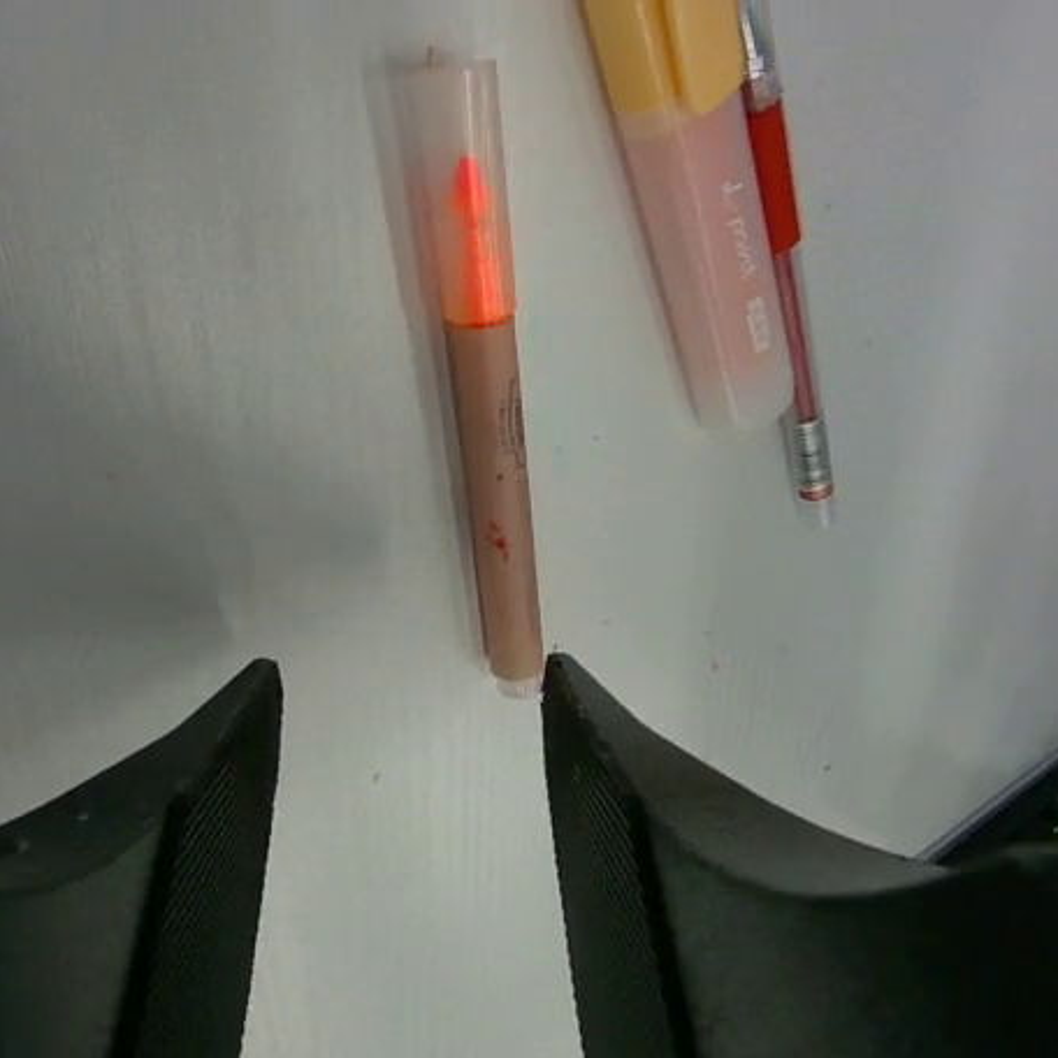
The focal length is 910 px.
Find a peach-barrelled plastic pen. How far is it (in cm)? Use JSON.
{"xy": [458, 117], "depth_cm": 14.5}
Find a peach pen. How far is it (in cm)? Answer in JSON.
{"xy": [669, 52], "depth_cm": 14.8}
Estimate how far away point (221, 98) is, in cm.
12.5
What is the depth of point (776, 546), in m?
0.244
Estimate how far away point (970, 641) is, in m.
0.345
